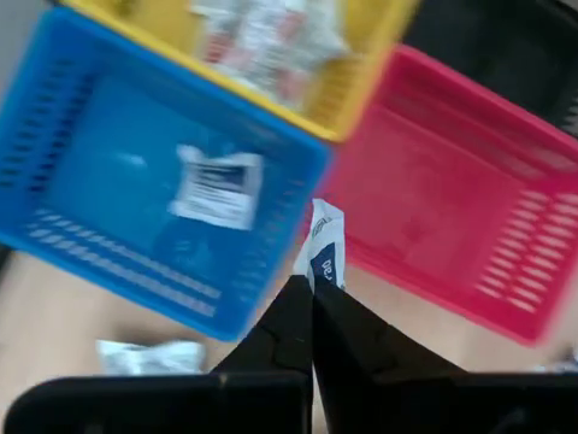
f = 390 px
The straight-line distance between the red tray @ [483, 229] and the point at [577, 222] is 5.3 centimeters.
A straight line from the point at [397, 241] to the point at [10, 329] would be 25.3 centimeters long.
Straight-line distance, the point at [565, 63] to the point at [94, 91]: 30.4 centimeters.
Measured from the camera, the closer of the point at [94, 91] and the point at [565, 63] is the point at [94, 91].
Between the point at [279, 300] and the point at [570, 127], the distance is 26.3 centimeters.
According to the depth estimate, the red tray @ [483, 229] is 27.0 centimeters from the camera.
